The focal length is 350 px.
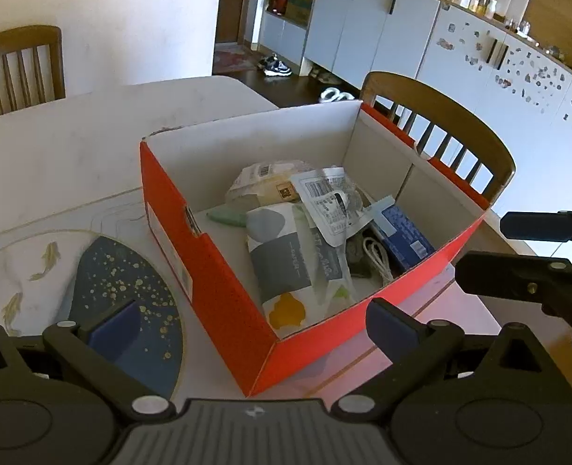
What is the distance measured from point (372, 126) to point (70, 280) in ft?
1.234

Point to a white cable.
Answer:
(377, 255)

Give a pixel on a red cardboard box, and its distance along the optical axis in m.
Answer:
[220, 280], 0.216 m

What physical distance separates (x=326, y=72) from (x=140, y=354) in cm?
262.0

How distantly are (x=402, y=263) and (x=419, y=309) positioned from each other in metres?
0.064

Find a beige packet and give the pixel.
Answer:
[262,182]

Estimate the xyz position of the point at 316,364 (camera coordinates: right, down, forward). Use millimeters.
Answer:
(28, 114, 291)

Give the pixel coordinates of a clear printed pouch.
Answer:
(328, 205)

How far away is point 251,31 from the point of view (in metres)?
2.739

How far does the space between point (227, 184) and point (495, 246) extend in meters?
1.754

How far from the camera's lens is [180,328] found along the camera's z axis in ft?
0.944

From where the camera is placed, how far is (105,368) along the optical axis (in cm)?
6.9

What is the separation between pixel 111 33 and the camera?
95.5 cm

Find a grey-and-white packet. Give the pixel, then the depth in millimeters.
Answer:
(286, 262), 272 millimeters

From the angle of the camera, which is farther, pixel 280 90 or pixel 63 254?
pixel 280 90

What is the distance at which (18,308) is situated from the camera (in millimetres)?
253

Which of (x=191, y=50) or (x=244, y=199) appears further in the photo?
(x=191, y=50)

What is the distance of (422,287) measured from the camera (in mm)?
374

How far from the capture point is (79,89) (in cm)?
102.5

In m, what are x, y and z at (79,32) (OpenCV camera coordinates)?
(-0.667, -0.662, 0.877)

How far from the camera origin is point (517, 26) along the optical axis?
1.350 m

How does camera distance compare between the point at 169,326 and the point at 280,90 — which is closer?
the point at 169,326

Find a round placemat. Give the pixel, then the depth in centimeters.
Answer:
(23, 271), 27.9 centimeters
